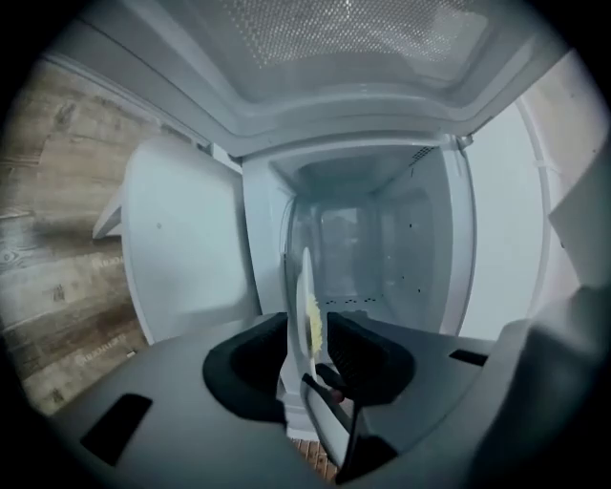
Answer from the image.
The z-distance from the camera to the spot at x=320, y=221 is 38.3 cm.
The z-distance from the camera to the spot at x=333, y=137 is 10.9 cm.
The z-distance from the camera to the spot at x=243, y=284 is 14.7 cm.
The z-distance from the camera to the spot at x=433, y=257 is 14.5 cm.
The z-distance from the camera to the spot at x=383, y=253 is 33.7 cm.
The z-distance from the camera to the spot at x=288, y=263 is 16.3 cm.
